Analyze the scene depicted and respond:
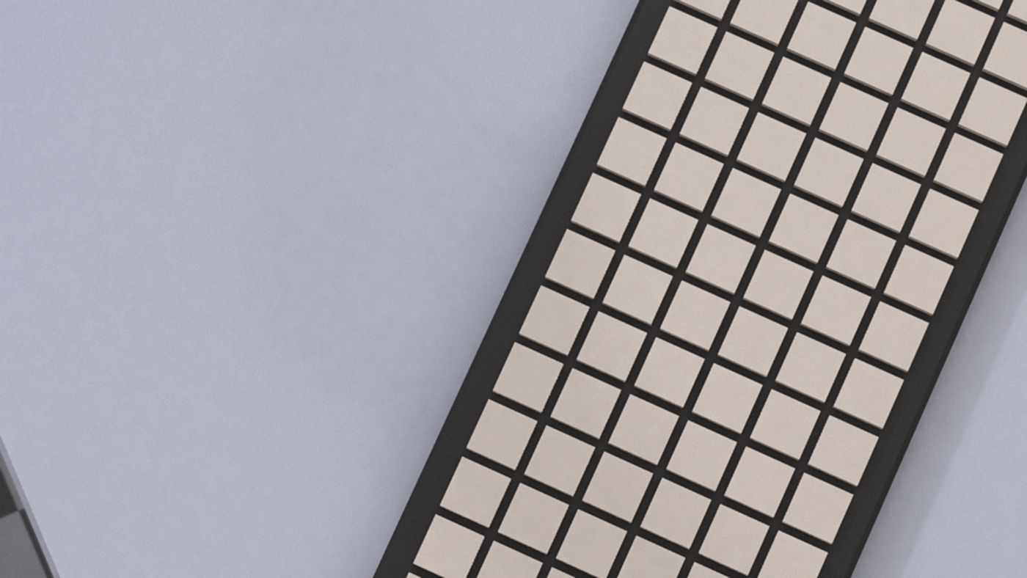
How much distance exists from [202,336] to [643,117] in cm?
15.0

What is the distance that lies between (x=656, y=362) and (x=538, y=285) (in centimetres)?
4.3

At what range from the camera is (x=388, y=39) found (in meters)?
1.050

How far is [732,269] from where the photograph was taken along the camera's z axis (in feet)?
3.354

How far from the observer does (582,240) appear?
1.023 m

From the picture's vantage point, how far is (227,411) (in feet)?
3.384

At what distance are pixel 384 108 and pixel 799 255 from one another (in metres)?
0.136

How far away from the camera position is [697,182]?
1.026 metres

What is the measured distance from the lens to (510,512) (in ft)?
3.314

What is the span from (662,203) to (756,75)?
49 millimetres

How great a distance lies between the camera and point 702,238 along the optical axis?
1.024 meters

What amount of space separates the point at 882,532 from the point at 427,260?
6.35 inches

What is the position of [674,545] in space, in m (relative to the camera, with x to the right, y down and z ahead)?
(0.048, 0.077, 1.012)

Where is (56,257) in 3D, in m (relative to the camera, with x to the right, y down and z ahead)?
(-0.140, -0.010, 1.039)

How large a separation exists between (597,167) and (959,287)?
0.378 feet

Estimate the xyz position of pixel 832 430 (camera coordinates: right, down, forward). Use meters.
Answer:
(0.096, 0.043, 1.015)

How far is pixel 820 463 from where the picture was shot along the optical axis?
1013 millimetres

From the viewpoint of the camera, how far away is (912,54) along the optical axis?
103.6cm
